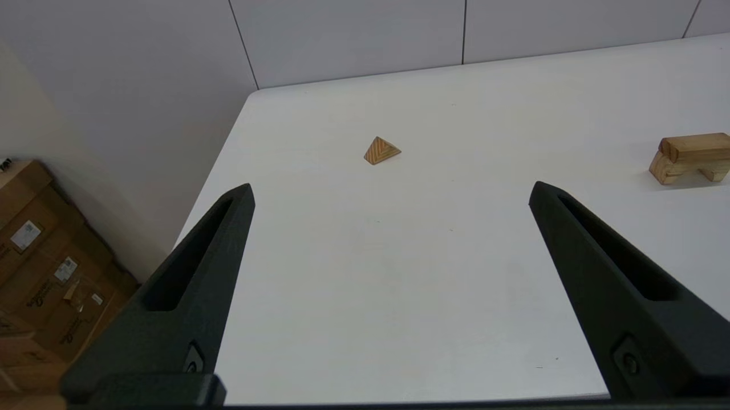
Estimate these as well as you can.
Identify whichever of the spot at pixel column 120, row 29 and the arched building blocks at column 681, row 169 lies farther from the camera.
the spot at pixel column 120, row 29
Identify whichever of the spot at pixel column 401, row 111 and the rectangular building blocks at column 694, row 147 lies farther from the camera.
the spot at pixel column 401, row 111
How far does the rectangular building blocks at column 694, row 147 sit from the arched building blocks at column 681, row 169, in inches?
roughly 1.0 inches
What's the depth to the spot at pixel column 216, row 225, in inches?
roughly 3.8 inches
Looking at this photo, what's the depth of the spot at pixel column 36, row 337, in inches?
roughly 34.2 inches
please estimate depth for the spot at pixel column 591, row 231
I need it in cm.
roughly 9.9 centimeters
